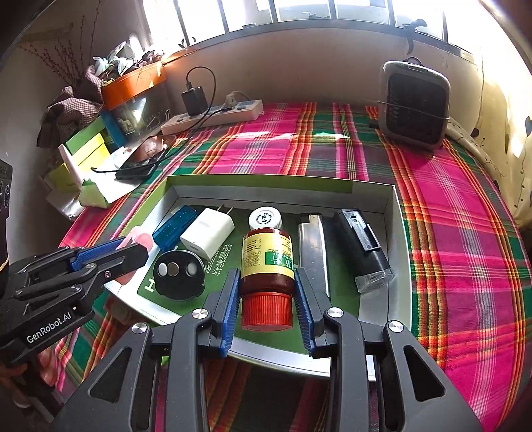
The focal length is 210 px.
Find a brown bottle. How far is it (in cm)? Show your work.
Location: (266, 270)
Edges: (240, 279), (294, 279)
Apparent span = 294 - 240 = 54 px
Physical span: about 2.9 cm
Distance from the camera = focal length * physical span / apparent span = 210 * 2.9 / 54 = 11.3 cm
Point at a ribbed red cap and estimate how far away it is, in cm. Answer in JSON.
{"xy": [265, 311], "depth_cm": 9.3}
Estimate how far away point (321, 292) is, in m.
0.092
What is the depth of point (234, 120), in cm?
38.5
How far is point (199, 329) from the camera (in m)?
0.071
